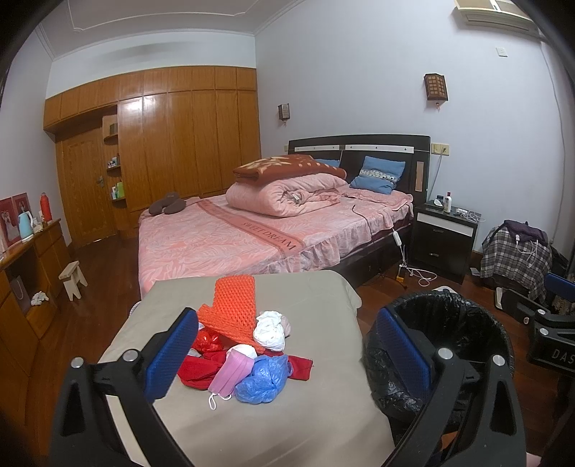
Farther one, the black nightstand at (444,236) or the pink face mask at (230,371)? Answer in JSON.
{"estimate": "black nightstand"}
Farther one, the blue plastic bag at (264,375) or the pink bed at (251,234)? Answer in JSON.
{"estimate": "pink bed"}
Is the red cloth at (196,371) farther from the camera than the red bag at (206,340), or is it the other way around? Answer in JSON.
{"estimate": "red bag"}
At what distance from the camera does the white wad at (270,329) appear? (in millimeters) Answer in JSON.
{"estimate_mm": 366}
